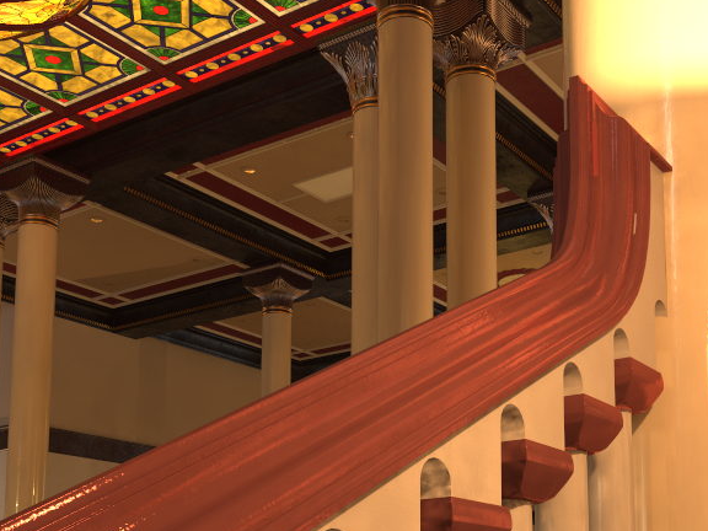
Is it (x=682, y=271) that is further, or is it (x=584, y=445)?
(x=682, y=271)

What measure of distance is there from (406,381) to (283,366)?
12.2 m

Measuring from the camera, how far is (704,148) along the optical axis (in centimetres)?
139

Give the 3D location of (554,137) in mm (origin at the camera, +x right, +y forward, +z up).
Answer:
(1924, 10682, 1214)

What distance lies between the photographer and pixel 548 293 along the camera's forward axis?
1144 millimetres

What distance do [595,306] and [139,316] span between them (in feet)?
49.2

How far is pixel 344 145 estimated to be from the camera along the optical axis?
36.1 ft

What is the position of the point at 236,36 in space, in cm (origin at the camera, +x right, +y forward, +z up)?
(-94, 918, 176)

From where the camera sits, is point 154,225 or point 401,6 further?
point 154,225

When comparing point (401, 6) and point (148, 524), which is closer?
point (148, 524)

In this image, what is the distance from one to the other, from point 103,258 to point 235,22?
228 inches

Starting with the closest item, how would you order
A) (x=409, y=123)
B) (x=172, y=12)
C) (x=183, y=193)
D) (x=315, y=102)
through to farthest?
(x=409, y=123), (x=172, y=12), (x=315, y=102), (x=183, y=193)

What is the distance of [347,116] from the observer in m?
10.4

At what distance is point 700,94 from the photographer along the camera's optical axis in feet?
4.64

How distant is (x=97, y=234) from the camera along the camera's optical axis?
1328 centimetres

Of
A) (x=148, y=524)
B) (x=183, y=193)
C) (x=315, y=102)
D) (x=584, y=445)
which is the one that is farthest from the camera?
(x=183, y=193)

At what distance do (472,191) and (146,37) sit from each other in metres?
3.21

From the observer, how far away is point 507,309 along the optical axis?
1.06m

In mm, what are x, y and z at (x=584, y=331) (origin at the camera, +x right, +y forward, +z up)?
(239, 1106, -66)

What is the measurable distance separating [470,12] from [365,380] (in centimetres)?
727

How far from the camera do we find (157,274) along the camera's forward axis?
14.6 meters

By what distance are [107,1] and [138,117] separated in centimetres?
177

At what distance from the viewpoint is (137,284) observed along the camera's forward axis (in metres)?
15.0
